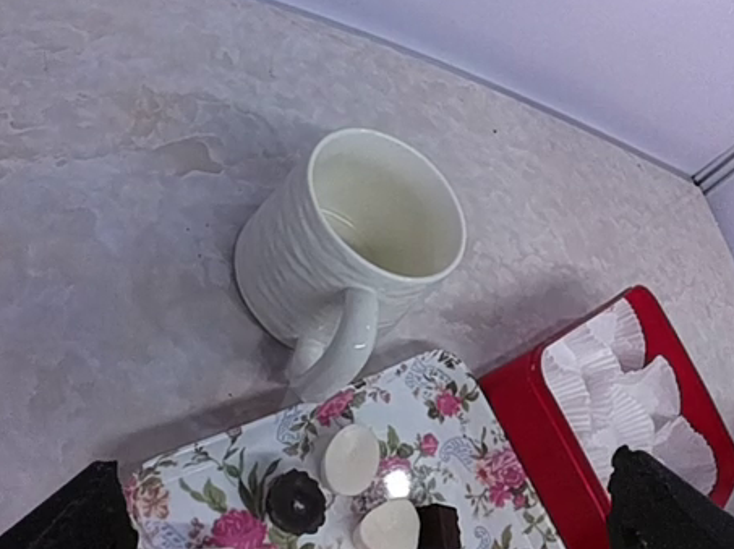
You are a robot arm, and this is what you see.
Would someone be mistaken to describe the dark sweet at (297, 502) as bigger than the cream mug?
yes

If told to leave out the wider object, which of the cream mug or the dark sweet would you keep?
the dark sweet

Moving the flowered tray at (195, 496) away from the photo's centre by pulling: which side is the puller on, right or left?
left

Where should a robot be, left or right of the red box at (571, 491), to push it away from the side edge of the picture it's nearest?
right

